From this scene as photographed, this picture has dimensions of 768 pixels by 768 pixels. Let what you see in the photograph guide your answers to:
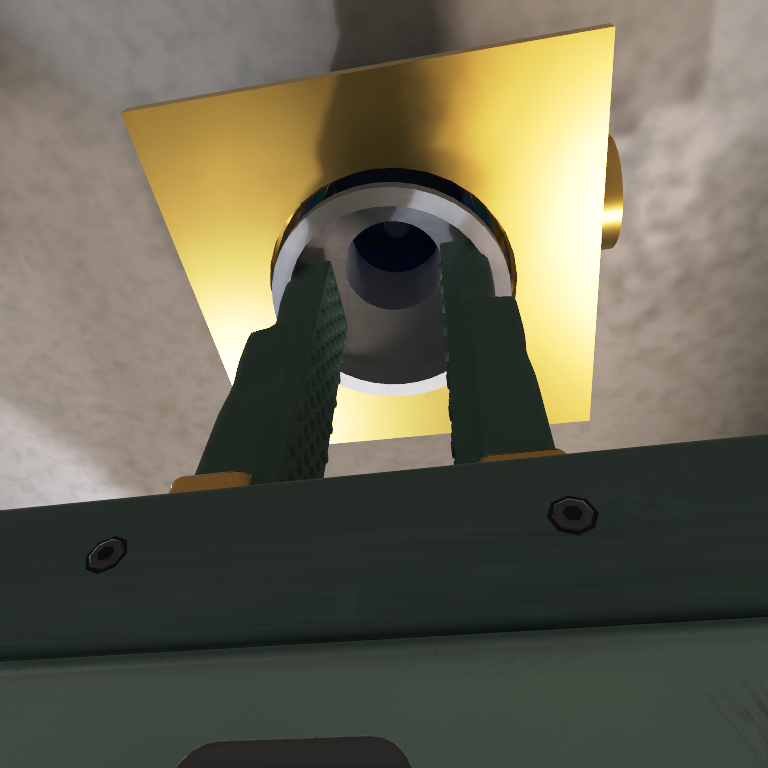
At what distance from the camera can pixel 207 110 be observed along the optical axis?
0.407 ft

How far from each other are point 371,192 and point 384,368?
0.171 feet

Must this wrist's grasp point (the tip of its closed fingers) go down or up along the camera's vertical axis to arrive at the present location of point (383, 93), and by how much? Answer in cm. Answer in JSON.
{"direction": "up", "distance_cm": 3.4}

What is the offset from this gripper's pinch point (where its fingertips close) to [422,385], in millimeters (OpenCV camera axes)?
(8, 25, 8)

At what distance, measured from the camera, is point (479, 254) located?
133 mm

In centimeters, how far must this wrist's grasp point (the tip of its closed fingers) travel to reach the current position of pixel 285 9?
9.3

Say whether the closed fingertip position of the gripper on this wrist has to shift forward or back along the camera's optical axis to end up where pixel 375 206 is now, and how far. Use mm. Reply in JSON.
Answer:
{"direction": "back", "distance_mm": 22}

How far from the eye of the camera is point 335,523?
0.064 m

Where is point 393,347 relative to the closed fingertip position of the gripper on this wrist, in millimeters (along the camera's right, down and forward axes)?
(1, 15, 14)

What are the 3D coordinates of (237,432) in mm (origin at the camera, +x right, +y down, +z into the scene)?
(-24, 8, 99)

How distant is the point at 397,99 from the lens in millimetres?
121

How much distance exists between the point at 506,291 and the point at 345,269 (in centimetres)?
4.5

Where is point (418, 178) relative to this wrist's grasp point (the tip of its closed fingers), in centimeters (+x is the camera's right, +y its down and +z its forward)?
(0.9, -4.3, 4.6)

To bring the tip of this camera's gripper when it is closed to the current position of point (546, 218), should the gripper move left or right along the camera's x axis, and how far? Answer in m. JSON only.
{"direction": "right", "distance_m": 0.035}

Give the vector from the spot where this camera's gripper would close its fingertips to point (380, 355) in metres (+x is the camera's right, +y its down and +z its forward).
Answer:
(-0.003, 0.017, 0.014)

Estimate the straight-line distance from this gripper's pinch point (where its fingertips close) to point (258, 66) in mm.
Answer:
90

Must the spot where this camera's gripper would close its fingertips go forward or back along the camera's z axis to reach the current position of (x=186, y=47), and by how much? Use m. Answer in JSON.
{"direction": "forward", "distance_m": 0.031}

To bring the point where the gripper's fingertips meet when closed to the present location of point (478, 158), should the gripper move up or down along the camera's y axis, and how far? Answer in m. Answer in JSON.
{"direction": "up", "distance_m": 0.024}

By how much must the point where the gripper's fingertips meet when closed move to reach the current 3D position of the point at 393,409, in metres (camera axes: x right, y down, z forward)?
(0.001, 0.032, 0.023)

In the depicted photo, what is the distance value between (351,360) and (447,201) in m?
0.053
